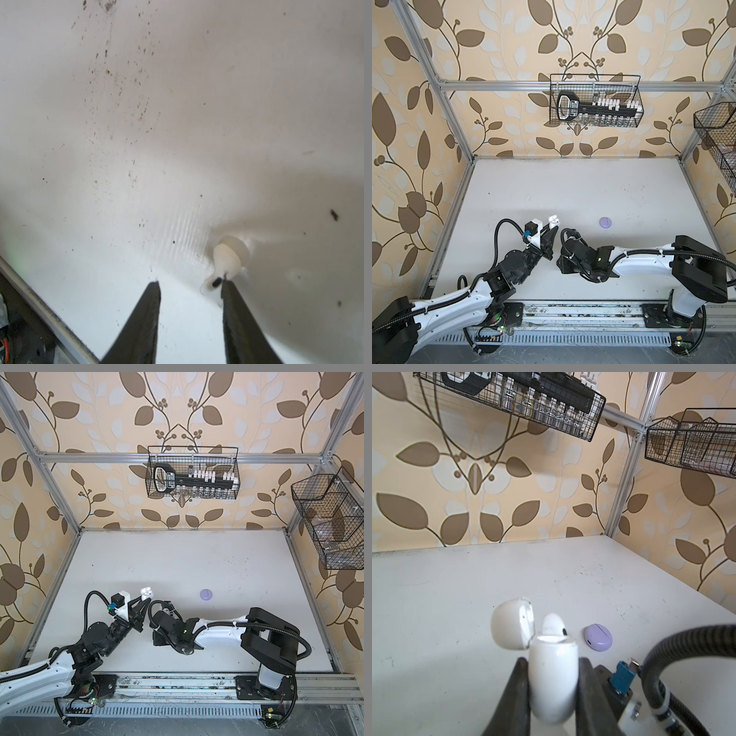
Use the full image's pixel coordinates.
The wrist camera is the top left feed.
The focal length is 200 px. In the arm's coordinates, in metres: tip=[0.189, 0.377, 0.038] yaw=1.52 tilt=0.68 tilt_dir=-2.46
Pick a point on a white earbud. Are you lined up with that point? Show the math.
White earbud: pixel (227, 256)
Where the gripper would land if it went straight down: (211, 268)
Error right in the picture ≈ 0.010 m
Error up in the picture ≈ 0.011 m
Picture right, in the arm's axes = (cos(yaw), sin(yaw)) = (cos(1.52), sin(1.52)) = (0.051, 0.999)
Picture up, in the arm's axes = (-sin(yaw), cos(yaw)) = (-0.999, 0.051)
Move = error right × picture right + error up × picture up = 0.010 × (0.051, 0.999) + 0.011 × (-0.999, 0.051) = (-0.010, 0.011) m
Target = tip + move = (0.189, 0.377) + (-0.010, 0.011) = (0.179, 0.388) m
Length of the move = √((-0.010)² + 0.011²) = 0.015 m
Lined up (within 0.02 m)? 0.015 < 0.02, so yes
